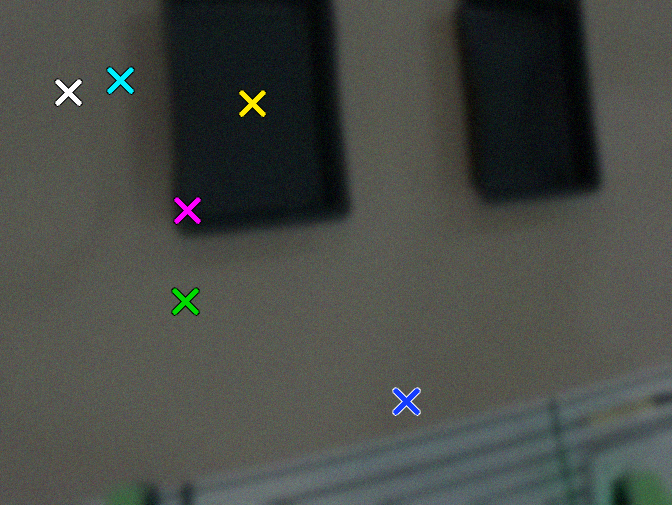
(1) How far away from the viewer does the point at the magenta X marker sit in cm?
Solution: 63 centimeters
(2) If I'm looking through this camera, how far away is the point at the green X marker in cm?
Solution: 63 centimeters
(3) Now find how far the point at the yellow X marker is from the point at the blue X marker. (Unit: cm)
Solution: 28 centimeters
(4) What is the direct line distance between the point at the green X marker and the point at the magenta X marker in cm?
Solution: 7 centimeters
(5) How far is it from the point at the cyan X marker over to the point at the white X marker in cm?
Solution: 4 centimeters
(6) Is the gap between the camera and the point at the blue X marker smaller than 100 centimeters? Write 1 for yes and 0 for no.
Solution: 1
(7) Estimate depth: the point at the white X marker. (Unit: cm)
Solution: 59 centimeters
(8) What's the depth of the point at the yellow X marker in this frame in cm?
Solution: 65 centimeters
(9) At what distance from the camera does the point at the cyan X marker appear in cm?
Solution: 60 centimeters
